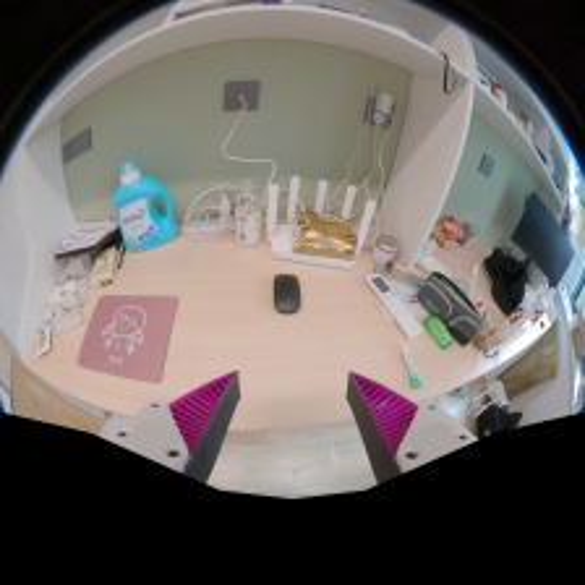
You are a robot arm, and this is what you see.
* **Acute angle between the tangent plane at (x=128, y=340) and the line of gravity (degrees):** 90
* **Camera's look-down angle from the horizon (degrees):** 49
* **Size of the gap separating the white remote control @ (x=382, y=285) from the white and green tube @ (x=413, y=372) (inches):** 1.6
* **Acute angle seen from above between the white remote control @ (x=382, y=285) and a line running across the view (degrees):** 70
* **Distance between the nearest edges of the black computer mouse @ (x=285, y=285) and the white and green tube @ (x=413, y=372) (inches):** 9.2
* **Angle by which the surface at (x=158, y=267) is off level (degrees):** 0
